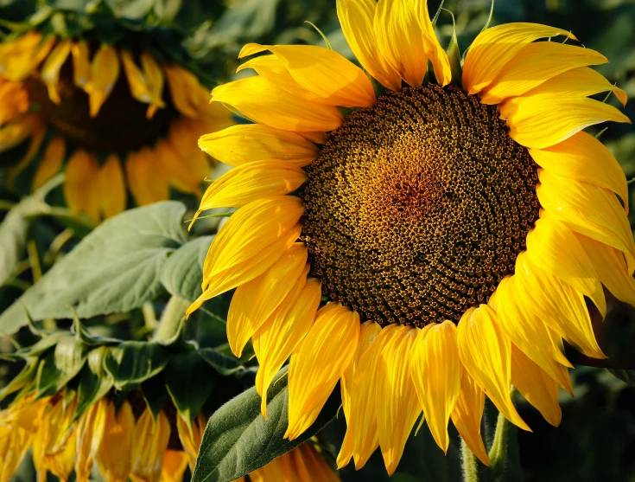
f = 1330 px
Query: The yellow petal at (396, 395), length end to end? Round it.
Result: approximately 9 cm
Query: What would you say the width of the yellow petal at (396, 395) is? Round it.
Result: approximately 3 cm
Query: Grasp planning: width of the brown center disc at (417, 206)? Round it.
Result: approximately 15 cm
